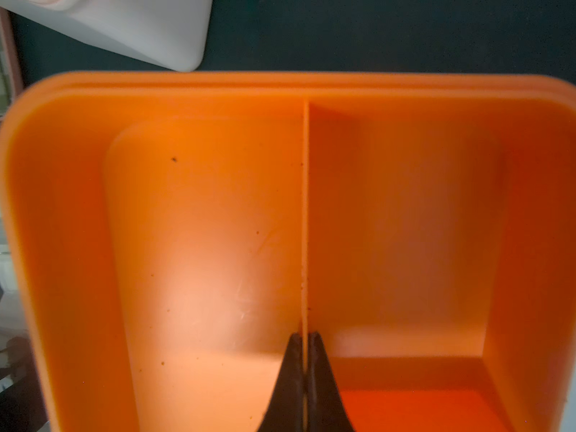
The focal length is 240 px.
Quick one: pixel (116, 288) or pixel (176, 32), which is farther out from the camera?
Pixel (176, 32).
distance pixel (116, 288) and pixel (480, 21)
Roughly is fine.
32 centimeters.
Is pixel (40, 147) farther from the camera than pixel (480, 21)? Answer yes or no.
No.
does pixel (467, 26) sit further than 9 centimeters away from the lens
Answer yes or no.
Yes.
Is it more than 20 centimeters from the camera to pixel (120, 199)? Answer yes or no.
No.
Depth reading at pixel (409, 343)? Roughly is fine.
12 centimeters.
